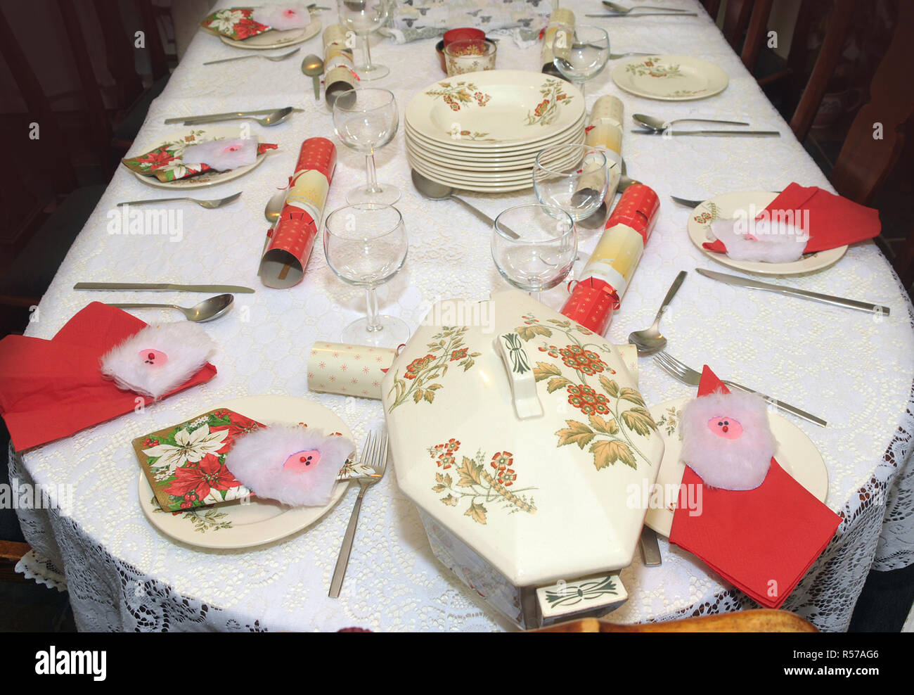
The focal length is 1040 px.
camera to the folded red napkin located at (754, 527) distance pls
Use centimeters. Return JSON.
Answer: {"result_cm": 83.0}
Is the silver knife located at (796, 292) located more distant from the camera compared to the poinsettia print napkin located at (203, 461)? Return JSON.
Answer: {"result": true}
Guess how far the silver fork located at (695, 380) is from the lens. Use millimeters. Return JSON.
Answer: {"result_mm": 987}
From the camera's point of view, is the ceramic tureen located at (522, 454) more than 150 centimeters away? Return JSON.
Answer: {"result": false}
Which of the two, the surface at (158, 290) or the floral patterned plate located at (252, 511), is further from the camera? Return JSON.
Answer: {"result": "surface at (158, 290)"}
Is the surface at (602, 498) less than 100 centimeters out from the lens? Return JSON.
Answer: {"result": true}
